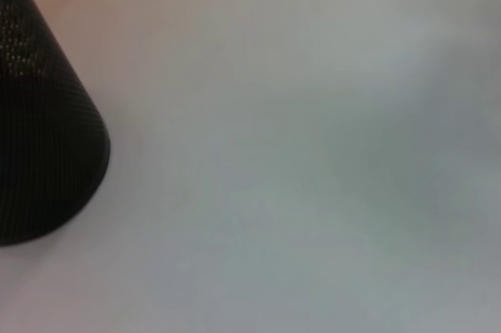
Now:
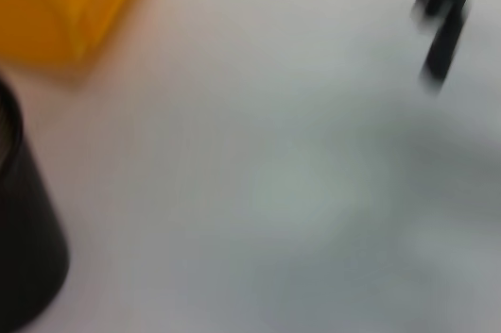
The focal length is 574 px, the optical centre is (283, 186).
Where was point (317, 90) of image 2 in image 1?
out of view
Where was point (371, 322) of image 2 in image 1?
[488, 145]
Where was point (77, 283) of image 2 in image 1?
[118, 139]
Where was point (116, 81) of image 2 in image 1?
out of view
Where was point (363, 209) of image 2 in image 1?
[462, 11]
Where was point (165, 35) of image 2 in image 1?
out of view
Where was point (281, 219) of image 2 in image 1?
[356, 37]
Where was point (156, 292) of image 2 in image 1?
[213, 140]
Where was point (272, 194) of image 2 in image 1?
[341, 8]
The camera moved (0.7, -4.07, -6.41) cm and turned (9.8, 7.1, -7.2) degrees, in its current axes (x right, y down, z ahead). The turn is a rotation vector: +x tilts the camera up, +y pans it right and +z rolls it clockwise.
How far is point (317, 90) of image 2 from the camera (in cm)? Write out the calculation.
Match in image 1: out of view, so can't triangulate
Depth by eye: about 40.9 cm
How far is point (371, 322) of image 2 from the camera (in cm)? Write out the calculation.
Match in image 1: (488, 145)
Lens distortion: small
Without the rotation = (488, 145) rotated by (-9.8, -7.1, 7.2) degrees = (409, 264)
Shift in y = 264 - 322 = -58 px
Pixels from centre = 264 - 186 = 78 px
Depth = (focal length * move down - pixels from centre * move ahead) / shift = (574 * (-4.07) - 78 * (-6.41)) / (-58) = (-2336.18 - (-499.98)) / (-58) = -1836.2 / (-58) = 31.7 cm
